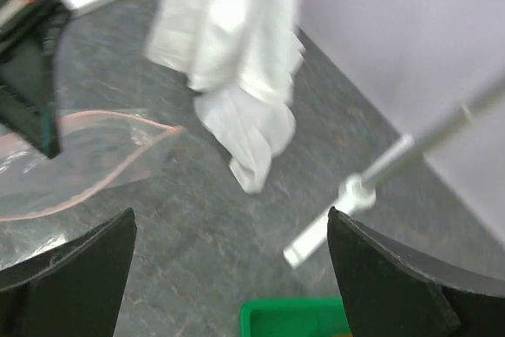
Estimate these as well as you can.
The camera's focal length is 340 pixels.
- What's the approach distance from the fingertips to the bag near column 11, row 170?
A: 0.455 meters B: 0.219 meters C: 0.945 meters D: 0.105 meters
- B: 0.219 meters
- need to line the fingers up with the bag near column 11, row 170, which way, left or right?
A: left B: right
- A: left
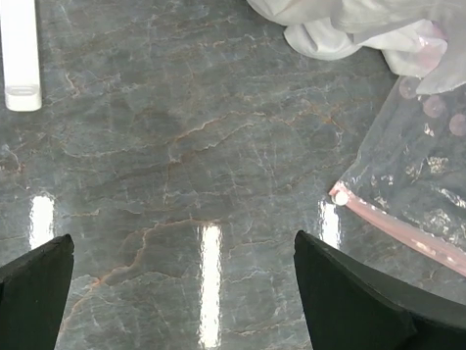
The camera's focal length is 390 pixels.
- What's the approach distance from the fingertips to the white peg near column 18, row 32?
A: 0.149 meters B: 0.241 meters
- B: 0.241 meters
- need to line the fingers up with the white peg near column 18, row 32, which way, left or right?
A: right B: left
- B: left
